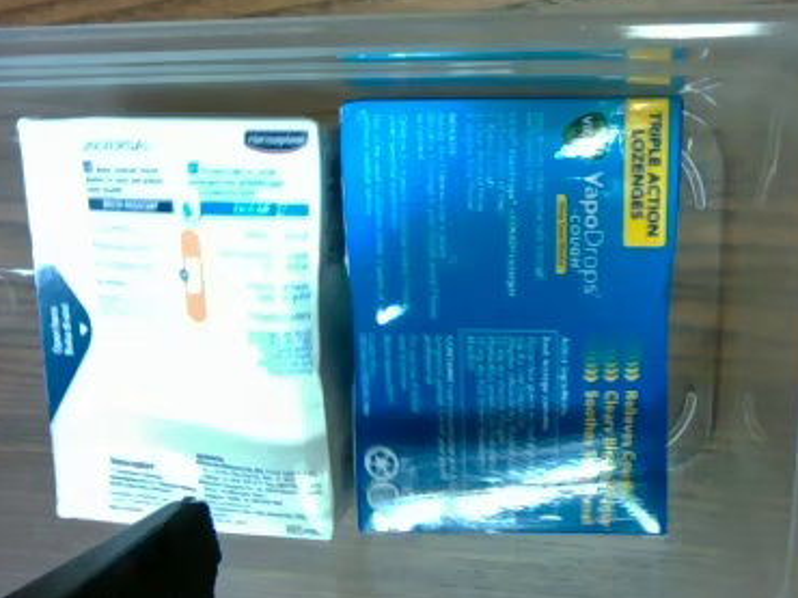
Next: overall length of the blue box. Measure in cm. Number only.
10.9
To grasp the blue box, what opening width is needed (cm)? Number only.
7.6
